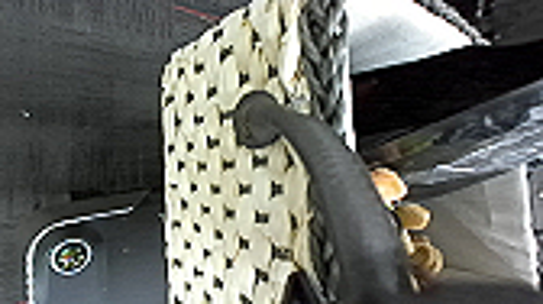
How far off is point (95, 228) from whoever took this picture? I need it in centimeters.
Roughly 48.3 cm.
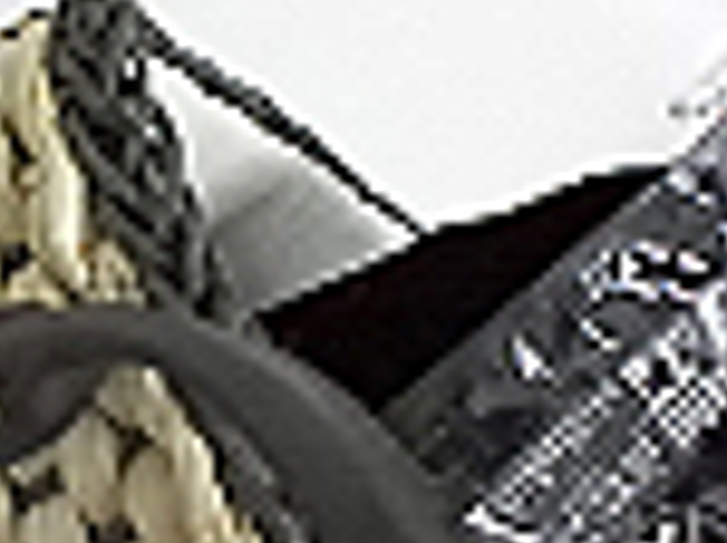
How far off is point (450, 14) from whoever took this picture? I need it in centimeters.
Roughly 87.0 cm.
